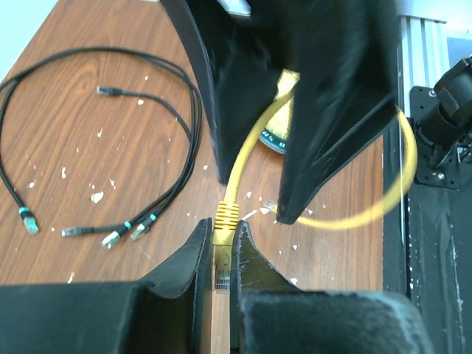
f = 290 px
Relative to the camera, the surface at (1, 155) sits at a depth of 18.4 inches.
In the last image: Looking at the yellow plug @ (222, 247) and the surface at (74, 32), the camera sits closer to the yellow plug @ (222, 247).
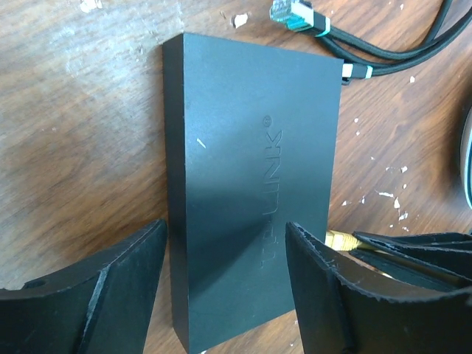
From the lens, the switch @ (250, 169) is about 5.6 inches away.
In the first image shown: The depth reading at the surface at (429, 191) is 17.8 inches.
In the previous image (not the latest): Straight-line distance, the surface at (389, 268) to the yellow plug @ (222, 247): 14.4 inches.
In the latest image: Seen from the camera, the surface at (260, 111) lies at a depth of 5.4 inches.
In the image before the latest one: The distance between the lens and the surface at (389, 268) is 16.1 inches.
